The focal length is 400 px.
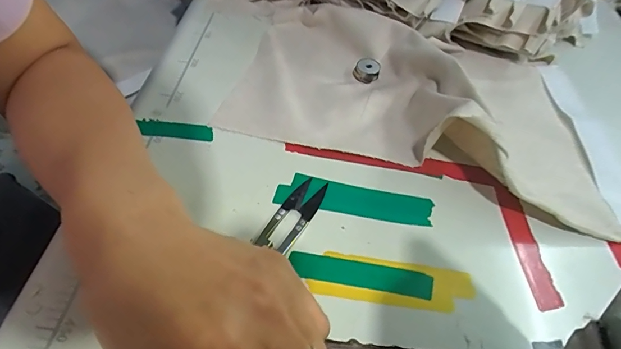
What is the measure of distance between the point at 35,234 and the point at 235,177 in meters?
0.263

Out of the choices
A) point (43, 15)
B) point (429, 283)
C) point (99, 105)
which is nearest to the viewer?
point (429, 283)

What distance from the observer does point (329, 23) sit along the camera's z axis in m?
0.400

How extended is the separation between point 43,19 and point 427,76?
31.3 cm

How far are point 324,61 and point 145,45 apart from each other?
0.401 metres

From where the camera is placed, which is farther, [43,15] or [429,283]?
[43,15]

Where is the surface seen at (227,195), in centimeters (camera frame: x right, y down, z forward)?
(-5.9, 1.5, 28.3)

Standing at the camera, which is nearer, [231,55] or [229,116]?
[229,116]

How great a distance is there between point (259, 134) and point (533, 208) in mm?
207

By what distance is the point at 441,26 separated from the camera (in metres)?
0.391

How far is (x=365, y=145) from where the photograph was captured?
1.024 ft

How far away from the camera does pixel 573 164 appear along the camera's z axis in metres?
0.318

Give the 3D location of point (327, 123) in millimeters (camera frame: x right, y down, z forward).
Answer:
(14, -42, 330)

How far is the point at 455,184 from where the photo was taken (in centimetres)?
30.1

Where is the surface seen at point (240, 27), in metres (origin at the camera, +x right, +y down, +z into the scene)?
(-0.074, -0.156, 0.426)

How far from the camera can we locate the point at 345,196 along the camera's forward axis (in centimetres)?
28.6

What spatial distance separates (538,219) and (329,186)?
14.9cm

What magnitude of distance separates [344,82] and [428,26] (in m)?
0.112

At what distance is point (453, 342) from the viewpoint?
225 millimetres

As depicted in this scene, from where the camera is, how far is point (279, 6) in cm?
43.4

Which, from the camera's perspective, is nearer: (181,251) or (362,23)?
(181,251)

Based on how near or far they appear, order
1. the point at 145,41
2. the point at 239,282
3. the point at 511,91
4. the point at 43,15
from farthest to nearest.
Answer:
the point at 145,41
the point at 511,91
the point at 43,15
the point at 239,282

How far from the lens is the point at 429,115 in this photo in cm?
31.3
